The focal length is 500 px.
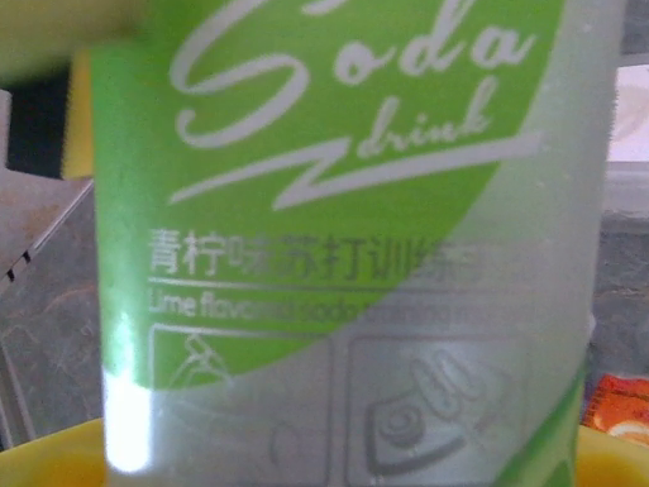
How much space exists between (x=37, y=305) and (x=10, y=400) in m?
0.100

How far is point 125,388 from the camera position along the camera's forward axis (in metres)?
0.055

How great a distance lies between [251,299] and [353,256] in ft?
0.037

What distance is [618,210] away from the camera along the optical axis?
25.1 centimetres

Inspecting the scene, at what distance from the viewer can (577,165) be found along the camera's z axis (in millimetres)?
51

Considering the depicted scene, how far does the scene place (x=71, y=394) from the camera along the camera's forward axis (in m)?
0.431

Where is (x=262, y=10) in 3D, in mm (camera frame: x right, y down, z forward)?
(-6, -22, 47)

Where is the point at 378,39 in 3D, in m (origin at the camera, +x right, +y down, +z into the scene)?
(0.005, -0.020, 0.048)

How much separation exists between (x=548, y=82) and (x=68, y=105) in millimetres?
119

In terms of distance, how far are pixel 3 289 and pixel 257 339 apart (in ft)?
2.219

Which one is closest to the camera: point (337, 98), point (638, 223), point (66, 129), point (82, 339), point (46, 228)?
point (337, 98)

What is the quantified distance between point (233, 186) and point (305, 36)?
0.016 metres

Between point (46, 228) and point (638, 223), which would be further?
point (46, 228)

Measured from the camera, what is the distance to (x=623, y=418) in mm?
181

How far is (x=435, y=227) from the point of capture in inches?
1.94

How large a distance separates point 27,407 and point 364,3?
52.1 cm

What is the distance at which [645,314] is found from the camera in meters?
0.245

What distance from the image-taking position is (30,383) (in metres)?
0.466

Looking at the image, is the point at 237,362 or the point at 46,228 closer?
the point at 237,362

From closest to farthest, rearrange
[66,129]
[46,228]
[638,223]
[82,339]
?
[66,129], [638,223], [82,339], [46,228]

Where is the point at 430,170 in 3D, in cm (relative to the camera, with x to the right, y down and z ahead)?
(1.1, -0.7, 4.9)

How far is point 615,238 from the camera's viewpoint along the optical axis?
0.881 ft
